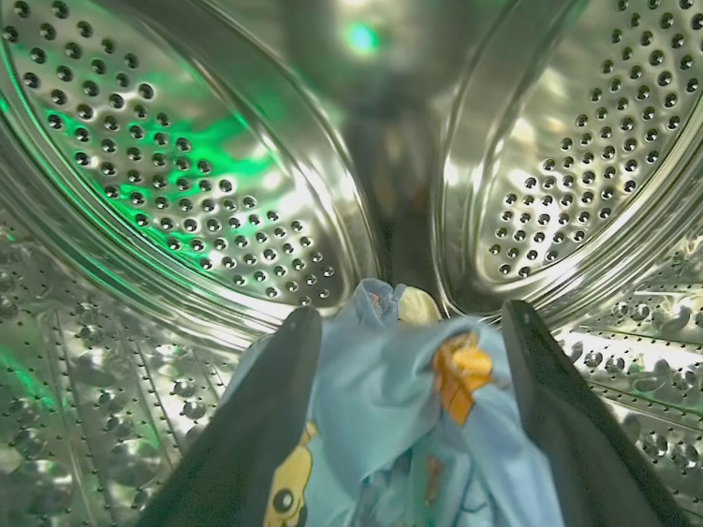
I want to know how far the point at (x=608, y=311) is from the camera.
32.7 centimetres
Say how far the point at (x=270, y=162) is from the point at (x=435, y=154).
12.0 centimetres
For the point at (x=270, y=162) and the point at (x=432, y=119), whose distance to the camera is larger?
The point at (x=270, y=162)
What's the spatial distance between the point at (x=608, y=311) and the point at (x=432, y=119)?
19.7 centimetres
What's the depth to the point at (x=449, y=17)?
26.1 centimetres
Compute the depth of the point at (x=541, y=299) in camera coordinates.
35.2 centimetres
i need the depth for the point at (x=388, y=246)
34.9 centimetres
